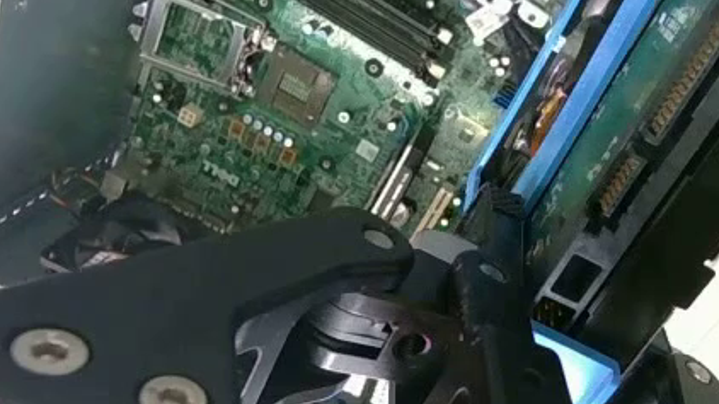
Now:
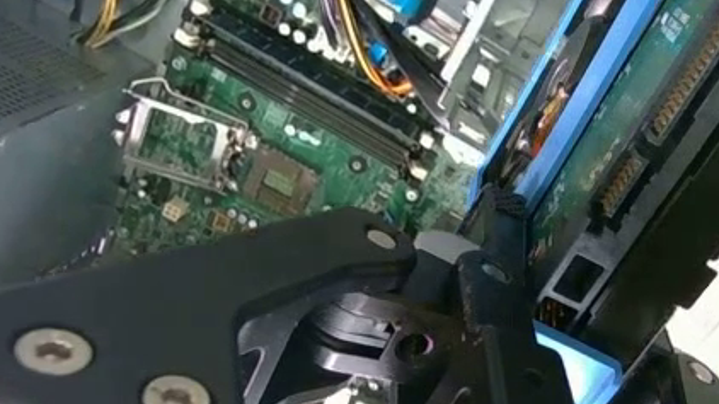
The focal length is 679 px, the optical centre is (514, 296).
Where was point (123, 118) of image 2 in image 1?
[140, 11]
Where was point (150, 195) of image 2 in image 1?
[165, 100]
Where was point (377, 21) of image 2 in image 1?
out of view
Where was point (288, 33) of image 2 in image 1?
out of view
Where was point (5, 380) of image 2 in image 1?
on the gripper
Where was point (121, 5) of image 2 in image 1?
out of view
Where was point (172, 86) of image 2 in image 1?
out of view
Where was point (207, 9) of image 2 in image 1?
out of view
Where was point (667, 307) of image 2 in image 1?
on the gripper
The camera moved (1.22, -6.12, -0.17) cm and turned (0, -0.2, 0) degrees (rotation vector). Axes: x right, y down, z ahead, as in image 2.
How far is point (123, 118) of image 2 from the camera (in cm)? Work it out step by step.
Same point in image 1: (140, 11)
Lens distortion: small
Corrected for the turn = (140, 11) rotated by (0, 0.2, 0) degrees = (143, 12)
Disparity in y = 12 - 118 = -106 px
Pixels from centre = 12 - 296 = -284 px
Depth = (focal length * move down - pixels from centre * move ahead) / disparity = (679 * (-6.12) - (-284) * (-0.17)) / (-106) = (-4155.48 - 48.28) / (-106) = -4203.76 / (-106) = 39.7 cm
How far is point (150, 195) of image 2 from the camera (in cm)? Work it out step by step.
Same point in image 1: (165, 100)
Lens distortion: small
Corrected for the turn = (165, 100) rotated by (0, 0.2, 0) degrees = (168, 100)
Disparity in y = 100 - 195 = -95 px
Pixels from centre = 100 - 296 = -196 px
Depth = (focal length * move down - pixels from centre * move ahead) / disparity = (679 * (-6.12) - (-196) * (-0.17)) / (-95) = (-4155.48 - 33.32) / (-95) = -4188.8 / (-95) = 44.1 cm
